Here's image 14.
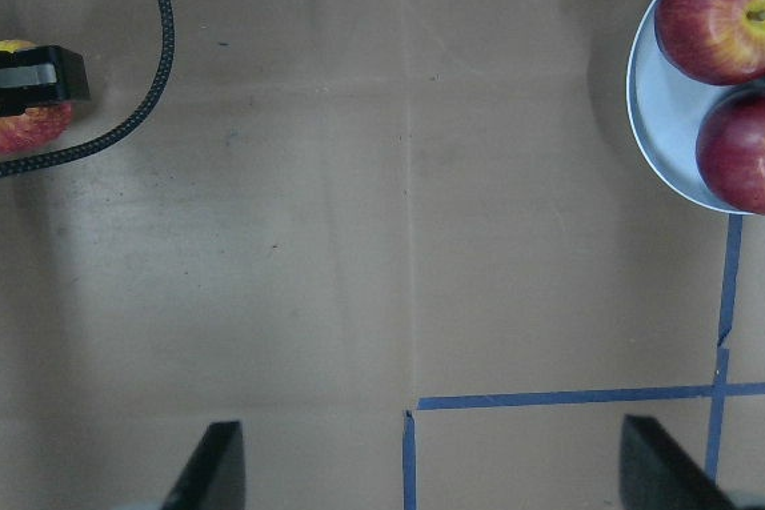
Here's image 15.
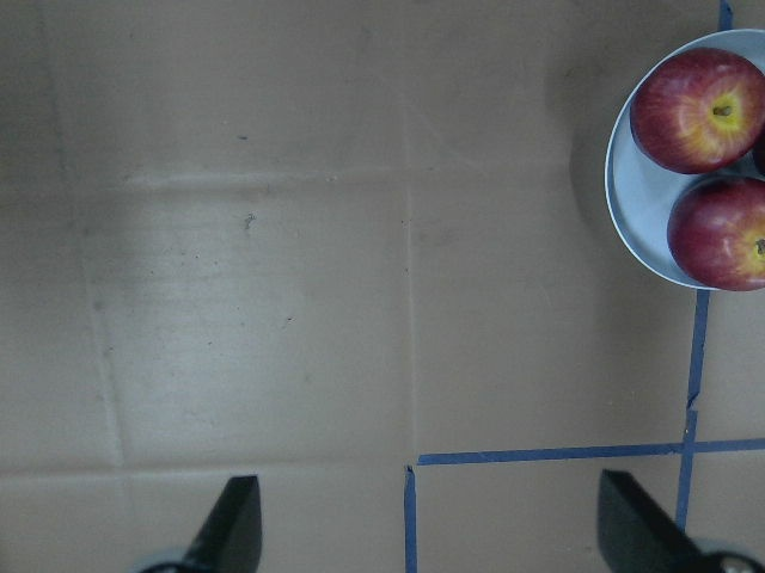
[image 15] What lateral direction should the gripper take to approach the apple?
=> right
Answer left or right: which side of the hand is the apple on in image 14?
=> right
